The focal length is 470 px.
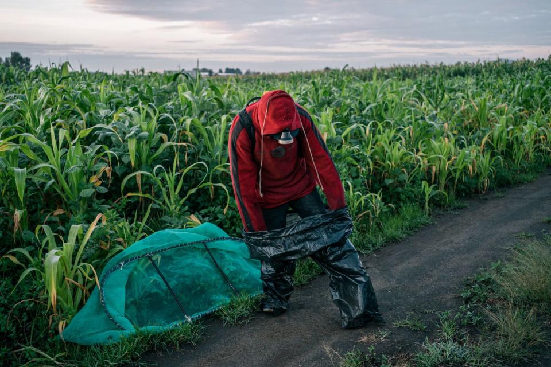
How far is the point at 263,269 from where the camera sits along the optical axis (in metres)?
3.45

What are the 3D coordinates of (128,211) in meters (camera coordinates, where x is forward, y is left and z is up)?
(4.44, 1.39, -0.26)

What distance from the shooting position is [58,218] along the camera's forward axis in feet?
12.6

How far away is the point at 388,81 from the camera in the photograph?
8.05 meters

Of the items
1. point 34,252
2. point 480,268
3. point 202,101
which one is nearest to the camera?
point 34,252

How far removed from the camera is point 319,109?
7109mm

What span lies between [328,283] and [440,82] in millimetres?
7057

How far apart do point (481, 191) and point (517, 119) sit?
9.37 feet

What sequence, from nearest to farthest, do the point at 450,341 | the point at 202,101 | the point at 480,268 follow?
the point at 450,341 < the point at 480,268 < the point at 202,101

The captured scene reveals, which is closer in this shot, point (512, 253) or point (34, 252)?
point (34, 252)

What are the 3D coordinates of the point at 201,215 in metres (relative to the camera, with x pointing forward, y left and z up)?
(4.53, 0.71, -0.31)

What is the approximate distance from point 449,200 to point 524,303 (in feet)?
9.07

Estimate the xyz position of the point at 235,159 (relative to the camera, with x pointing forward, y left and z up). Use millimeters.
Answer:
(3131, 270, 159)

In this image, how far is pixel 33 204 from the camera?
12.8 ft

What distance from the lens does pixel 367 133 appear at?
607 cm

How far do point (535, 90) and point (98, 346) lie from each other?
31.0ft

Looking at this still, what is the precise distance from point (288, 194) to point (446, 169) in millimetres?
3340

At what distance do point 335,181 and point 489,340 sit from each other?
55.1 inches

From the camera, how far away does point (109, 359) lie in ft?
9.46

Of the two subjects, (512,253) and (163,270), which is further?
(512,253)

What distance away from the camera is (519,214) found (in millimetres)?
5531

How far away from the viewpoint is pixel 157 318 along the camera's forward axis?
3355mm

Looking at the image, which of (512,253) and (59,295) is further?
(512,253)
